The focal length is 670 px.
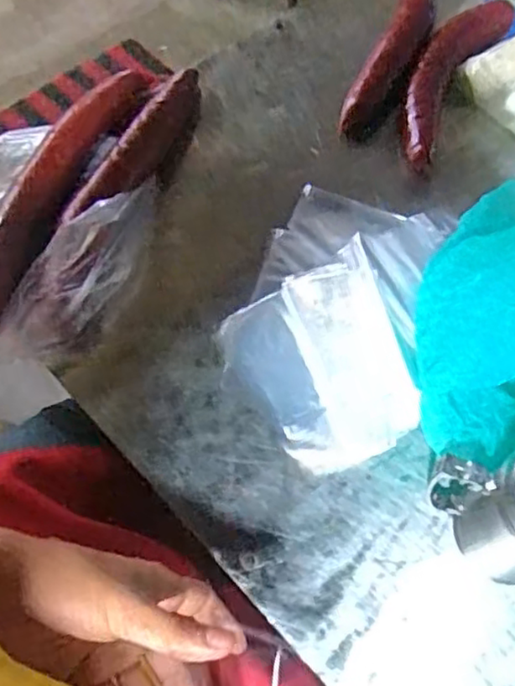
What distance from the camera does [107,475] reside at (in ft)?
1.721

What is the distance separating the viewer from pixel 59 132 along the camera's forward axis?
610mm

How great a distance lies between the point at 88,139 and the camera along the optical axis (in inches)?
24.83

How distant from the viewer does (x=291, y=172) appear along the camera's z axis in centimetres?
64.4

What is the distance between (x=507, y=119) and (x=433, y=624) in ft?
1.580

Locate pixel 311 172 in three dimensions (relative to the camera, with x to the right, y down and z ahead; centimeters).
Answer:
(5.3, -16.8, 64.5)

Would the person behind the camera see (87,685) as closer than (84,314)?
Yes

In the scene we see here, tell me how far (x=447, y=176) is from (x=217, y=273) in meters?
0.248

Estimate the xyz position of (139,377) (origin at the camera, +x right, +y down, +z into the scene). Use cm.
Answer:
(-9.4, 2.7, 54.9)

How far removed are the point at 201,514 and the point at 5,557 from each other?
0.161m

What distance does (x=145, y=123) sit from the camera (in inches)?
24.93

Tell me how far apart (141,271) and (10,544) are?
26.3 centimetres

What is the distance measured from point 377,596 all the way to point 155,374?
0.242 metres

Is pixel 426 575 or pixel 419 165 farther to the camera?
pixel 419 165

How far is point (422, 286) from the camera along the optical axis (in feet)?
1.817

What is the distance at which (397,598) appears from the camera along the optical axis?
1.570 feet

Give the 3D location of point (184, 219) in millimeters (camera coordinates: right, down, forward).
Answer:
(-66, -114, 615)

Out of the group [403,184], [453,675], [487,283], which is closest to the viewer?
[453,675]

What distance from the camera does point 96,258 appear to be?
547 millimetres

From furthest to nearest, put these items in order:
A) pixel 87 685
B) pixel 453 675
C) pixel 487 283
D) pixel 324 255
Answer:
pixel 324 255 > pixel 487 283 > pixel 453 675 > pixel 87 685

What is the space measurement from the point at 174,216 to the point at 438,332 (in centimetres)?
26.0

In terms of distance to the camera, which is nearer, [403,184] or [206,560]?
[206,560]

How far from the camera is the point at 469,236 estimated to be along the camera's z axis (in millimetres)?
554
